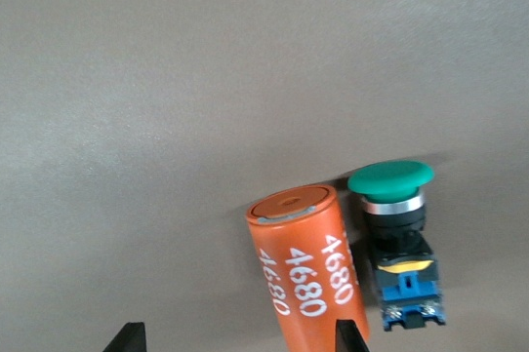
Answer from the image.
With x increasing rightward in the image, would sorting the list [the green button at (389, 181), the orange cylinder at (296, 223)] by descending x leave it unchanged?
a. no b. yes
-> b
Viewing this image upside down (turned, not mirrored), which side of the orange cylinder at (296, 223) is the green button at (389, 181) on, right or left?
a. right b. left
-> b
